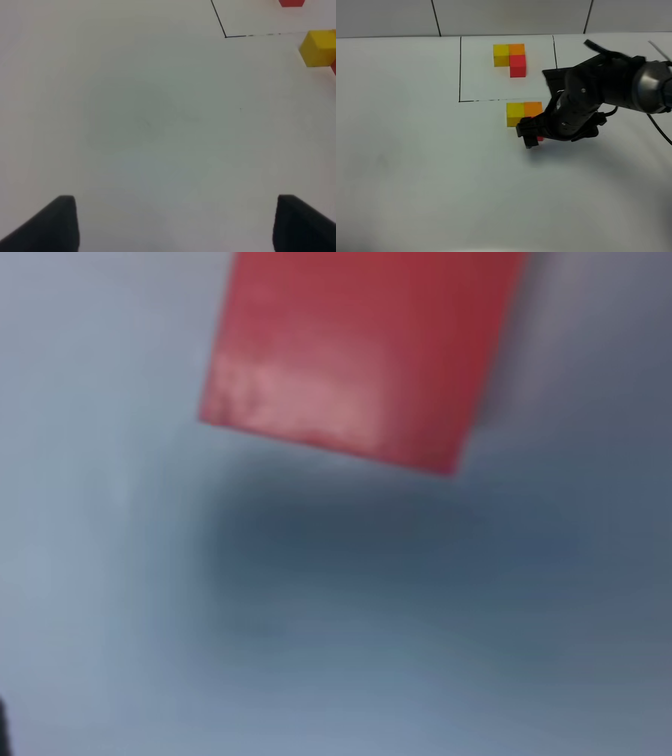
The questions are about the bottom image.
How far is the red cube @ [368, 303] from where the fingertips are?
(A) 59 millimetres (B) 27 millimetres
Answer: A
